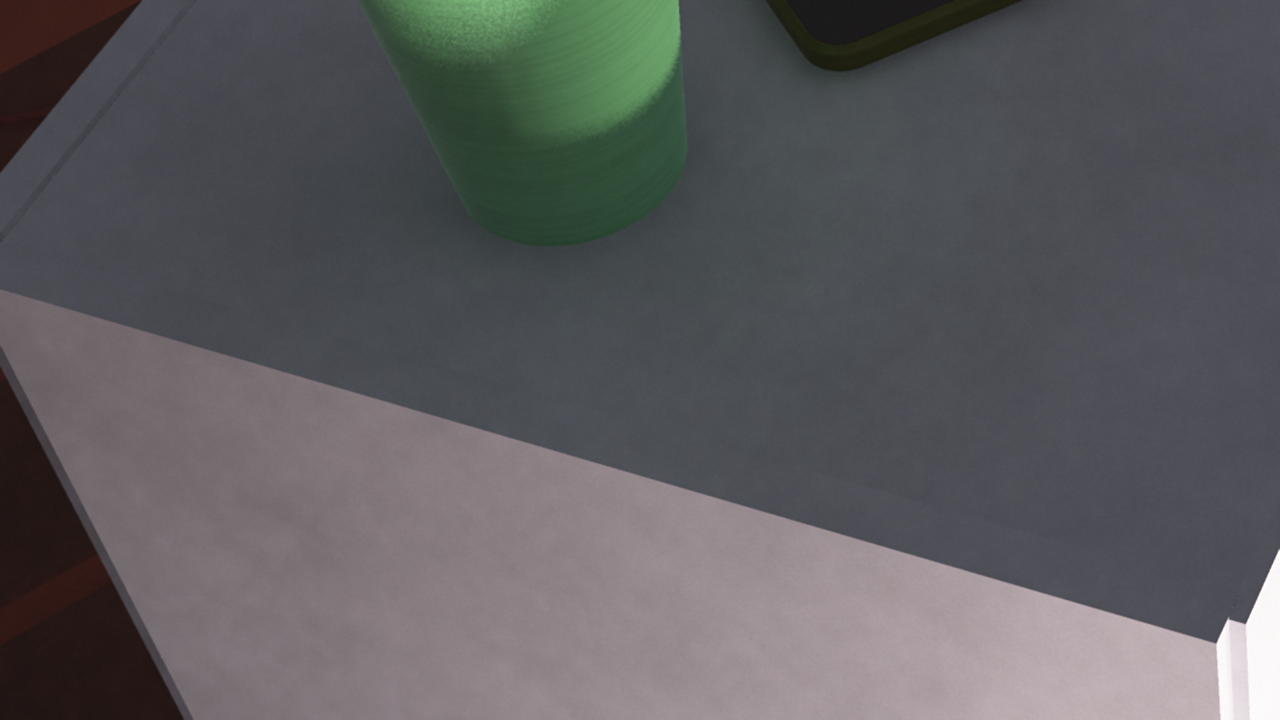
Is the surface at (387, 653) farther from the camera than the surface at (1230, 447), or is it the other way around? Looks like the surface at (387, 653).
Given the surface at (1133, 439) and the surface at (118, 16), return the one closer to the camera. Looks like the surface at (1133, 439).
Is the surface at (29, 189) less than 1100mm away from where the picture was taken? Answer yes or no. yes
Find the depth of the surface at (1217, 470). About 582mm.
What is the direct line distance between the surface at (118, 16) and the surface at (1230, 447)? roughly 1725mm
